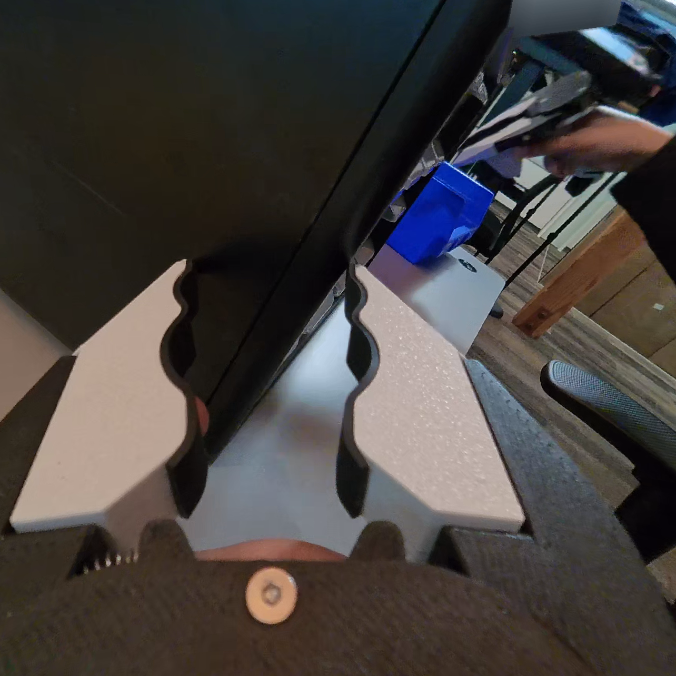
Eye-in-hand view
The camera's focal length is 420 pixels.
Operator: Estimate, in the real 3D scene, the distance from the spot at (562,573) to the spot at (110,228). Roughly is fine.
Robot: ~16 centimetres
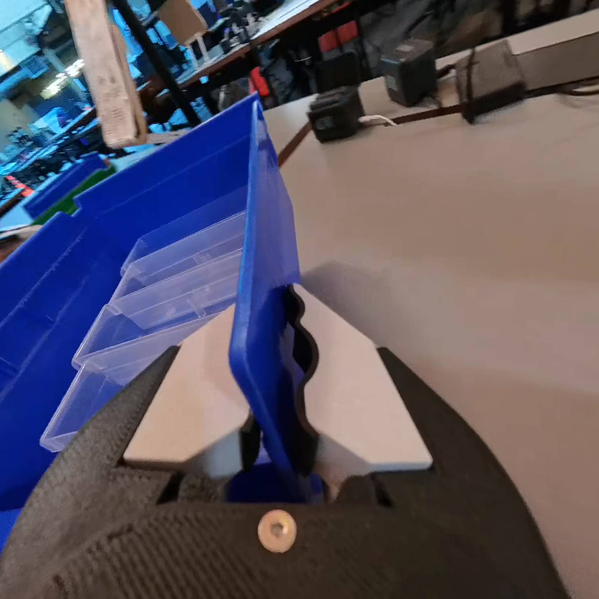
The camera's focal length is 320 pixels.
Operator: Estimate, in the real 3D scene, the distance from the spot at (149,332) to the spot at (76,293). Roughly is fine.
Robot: ~7 centimetres
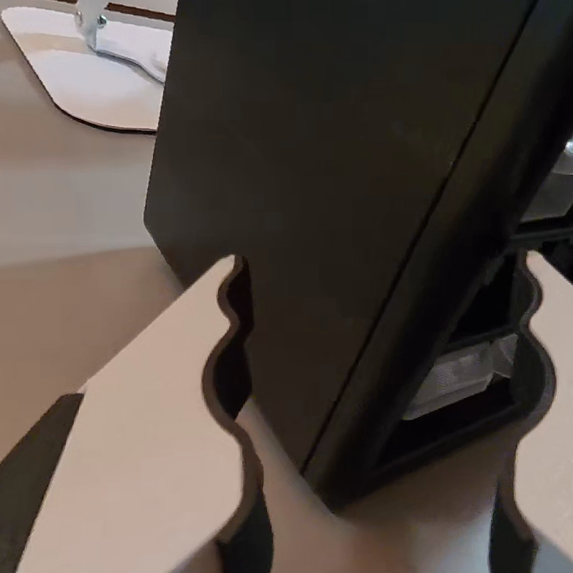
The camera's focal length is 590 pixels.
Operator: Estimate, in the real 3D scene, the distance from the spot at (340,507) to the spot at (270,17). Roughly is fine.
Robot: ~16 centimetres
